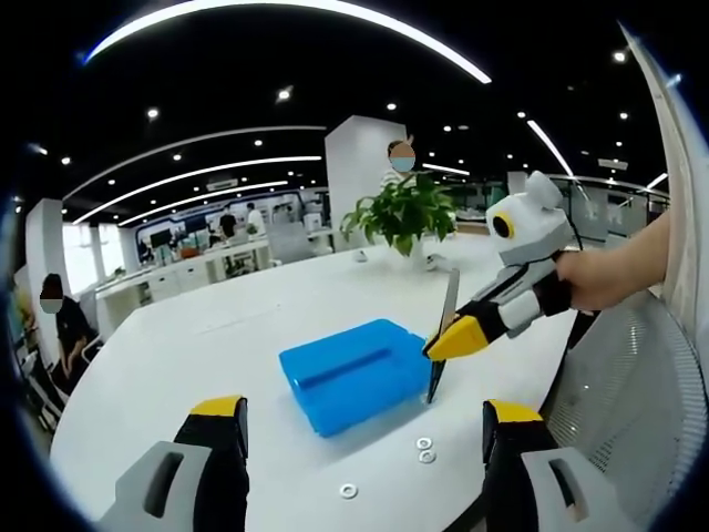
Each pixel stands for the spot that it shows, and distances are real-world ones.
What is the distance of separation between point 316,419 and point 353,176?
3.207m

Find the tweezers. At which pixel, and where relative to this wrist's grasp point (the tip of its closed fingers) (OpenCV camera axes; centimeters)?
(447, 305), offset (6.4, -4.4, 7.4)

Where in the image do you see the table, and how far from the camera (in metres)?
(199, 343), 0.417 metres

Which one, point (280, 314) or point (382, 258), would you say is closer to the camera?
point (280, 314)

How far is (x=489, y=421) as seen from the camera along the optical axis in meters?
0.083

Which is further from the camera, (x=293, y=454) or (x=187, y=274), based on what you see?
(x=187, y=274)

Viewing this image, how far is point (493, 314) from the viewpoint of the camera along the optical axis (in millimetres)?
159

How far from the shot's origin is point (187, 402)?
241 mm

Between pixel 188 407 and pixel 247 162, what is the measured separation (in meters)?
4.958

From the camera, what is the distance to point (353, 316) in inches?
19.74

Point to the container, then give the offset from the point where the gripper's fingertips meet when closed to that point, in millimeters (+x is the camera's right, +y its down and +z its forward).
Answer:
(355, 371), offset (-21, 58, 197)

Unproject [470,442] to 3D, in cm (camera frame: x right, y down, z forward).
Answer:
(10.3, 15.4, 18.1)

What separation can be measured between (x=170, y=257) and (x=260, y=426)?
5.670 metres

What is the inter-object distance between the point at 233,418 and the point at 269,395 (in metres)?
0.233

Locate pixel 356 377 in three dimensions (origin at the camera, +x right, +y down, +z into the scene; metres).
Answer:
(-0.015, 0.121, 0.302)

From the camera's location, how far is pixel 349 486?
0.153 m

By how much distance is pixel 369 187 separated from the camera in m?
2.922

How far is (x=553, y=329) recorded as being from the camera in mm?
335

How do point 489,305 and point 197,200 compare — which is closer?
point 489,305

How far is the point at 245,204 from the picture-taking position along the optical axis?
14.617ft
